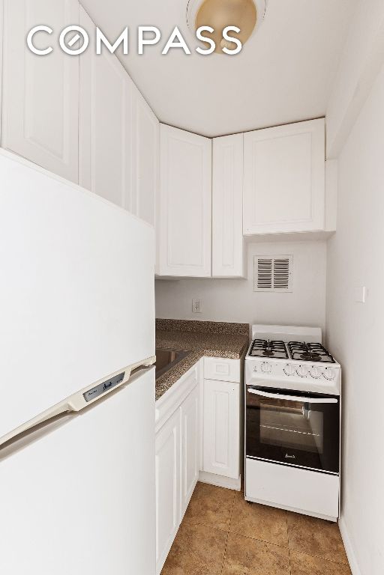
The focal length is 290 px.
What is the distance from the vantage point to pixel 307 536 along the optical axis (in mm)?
1535

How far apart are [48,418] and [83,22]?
4.68ft

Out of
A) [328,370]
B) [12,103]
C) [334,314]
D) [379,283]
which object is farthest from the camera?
[334,314]

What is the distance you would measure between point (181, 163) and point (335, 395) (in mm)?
1748

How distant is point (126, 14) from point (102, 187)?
68cm

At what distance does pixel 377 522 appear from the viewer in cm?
108

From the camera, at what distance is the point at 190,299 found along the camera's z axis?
2.58 m

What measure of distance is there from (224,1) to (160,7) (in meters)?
0.28

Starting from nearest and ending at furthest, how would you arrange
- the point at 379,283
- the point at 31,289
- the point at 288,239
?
the point at 31,289
the point at 379,283
the point at 288,239

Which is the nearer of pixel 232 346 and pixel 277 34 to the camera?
pixel 277 34

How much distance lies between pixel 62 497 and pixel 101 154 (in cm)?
121

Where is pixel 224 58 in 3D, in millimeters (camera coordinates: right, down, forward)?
(155, -1095, 1388)

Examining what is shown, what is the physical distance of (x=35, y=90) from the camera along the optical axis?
2.94 feet

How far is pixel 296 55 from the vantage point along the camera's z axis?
1.37m

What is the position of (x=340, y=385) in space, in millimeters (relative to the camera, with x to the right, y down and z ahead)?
(802, 534, 1576)

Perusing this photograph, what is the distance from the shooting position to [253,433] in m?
1.74

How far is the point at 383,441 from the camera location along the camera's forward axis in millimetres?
1051

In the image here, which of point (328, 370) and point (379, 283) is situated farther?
point (328, 370)

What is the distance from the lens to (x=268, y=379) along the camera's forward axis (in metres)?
1.69

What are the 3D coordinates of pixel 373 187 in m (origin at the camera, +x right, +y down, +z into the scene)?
(0.75, -0.42, 1.21)

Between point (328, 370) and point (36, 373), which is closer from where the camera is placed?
point (36, 373)

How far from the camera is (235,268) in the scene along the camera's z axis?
2.09 meters

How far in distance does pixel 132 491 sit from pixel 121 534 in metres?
0.09
